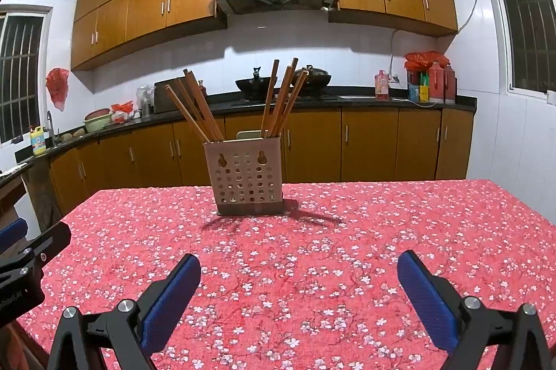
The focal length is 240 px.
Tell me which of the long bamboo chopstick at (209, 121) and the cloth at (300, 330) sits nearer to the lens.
cloth
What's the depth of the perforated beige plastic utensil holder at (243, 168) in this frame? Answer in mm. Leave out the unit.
394
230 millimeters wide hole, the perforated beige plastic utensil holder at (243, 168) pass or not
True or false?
true
